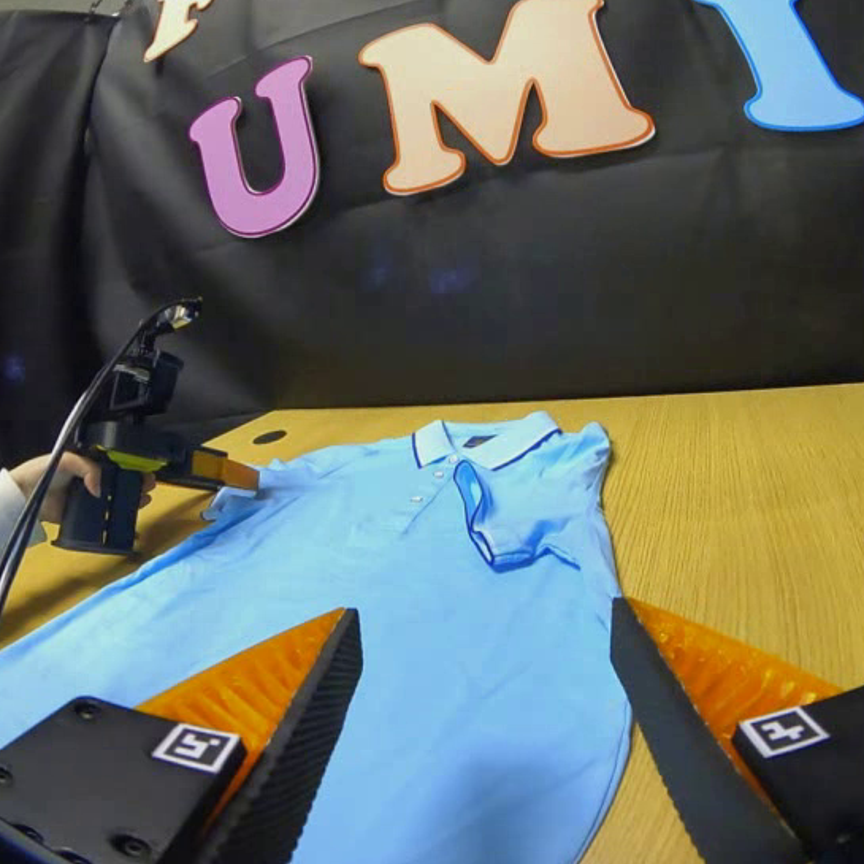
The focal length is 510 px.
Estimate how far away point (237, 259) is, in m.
0.763
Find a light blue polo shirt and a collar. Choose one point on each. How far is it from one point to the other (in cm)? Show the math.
Light blue polo shirt: at (436, 530), depth ~ 38.2 cm
Collar: at (436, 443), depth ~ 56.6 cm
Gap in the image plane ~ 6.1 cm
Depth gap = 56.6 - 38.2 = 18.4 cm
Distance = sqrt(gap in the image plane**2 + depth gap**2) = sqrt(6.1**2 + 18.4**2) = 19.4 cm
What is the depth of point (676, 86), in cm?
48.2
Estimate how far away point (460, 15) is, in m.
0.520
